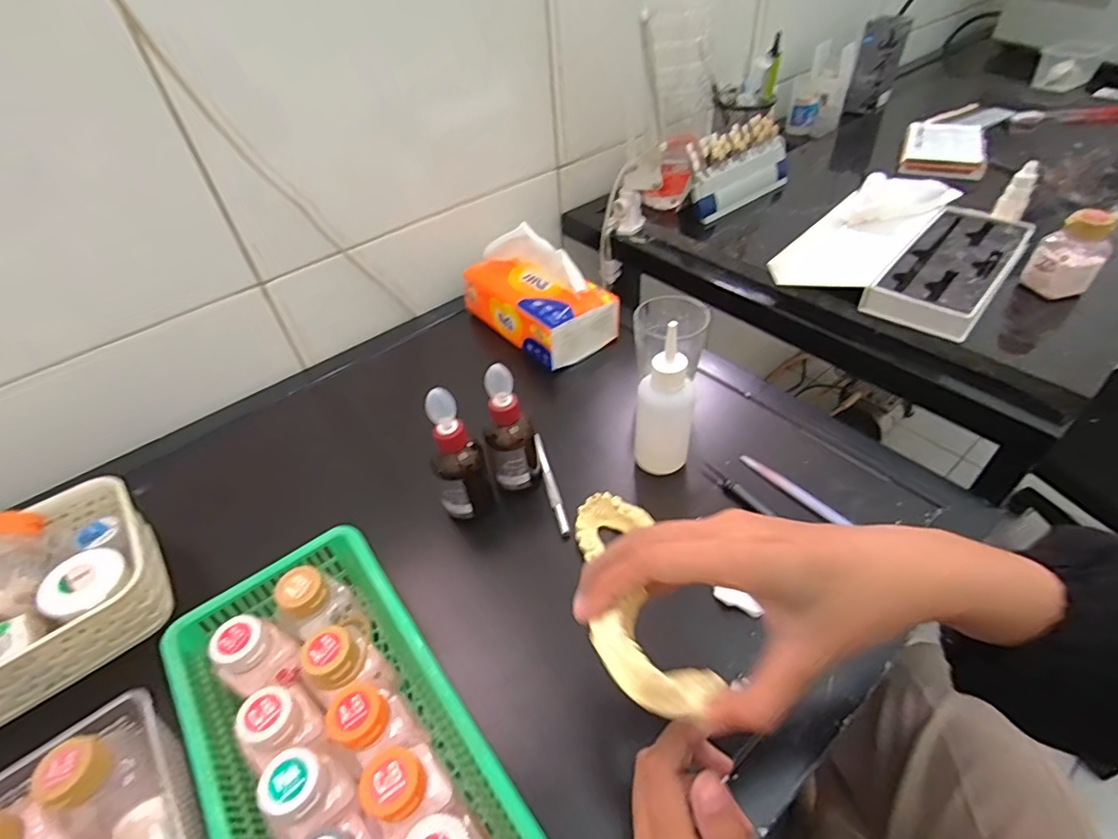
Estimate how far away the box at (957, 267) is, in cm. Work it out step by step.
Opposite edges: (857, 309), (1033, 227)
Actual span parallel to the image plane ≈ 19.4 cm
Span in the image = sqrt((1033 - 857)^2 + (309 - 227)^2) = 194 px
Focal length ≈ 540 px
Distance = focal length * actual span / span in the image = 540 * 19.4 / 194 = 54.0 cm
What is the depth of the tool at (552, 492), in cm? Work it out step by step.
Opposite edges: (534, 435), (567, 538)
Actual span parallel to the image plane ≈ 9.6 cm
Span in the image = sqrt((567 - 534)^2 + (538 - 435)^2) = 108 px
Distance = focal length * actual span / span in the image = 540 * 9.6 / 108 = 48.0 cm
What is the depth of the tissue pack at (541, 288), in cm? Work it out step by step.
Opposite edges: (485, 247), (610, 343)
Actual span parallel to the image plane ≈ 17.9 cm
Span in the image = sqrt((610 - 485)^2 + (343 - 247)^2) = 158 px
Distance = focal length * actual span / span in the image = 540 * 17.9 / 158 = 61.2 cm
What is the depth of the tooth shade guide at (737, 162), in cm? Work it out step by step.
Opposite edges: (689, 196), (786, 150)
Actual span parallel to the image plane ≈ 13.6 cm
Span in the image = sqrt((786 - 689)^2 + (196 - 150)^2) = 107 px
Distance = focal length * actual span / span in the image = 540 * 13.6 / 107 = 68.6 cm
